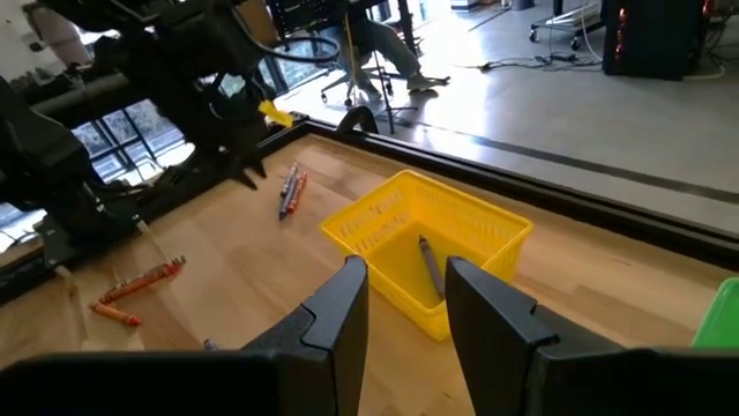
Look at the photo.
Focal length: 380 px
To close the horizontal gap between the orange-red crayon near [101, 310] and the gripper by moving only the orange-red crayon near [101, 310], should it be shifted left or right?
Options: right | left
right
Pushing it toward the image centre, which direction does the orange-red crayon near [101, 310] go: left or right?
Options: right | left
right
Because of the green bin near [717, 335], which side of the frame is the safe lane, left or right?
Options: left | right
left
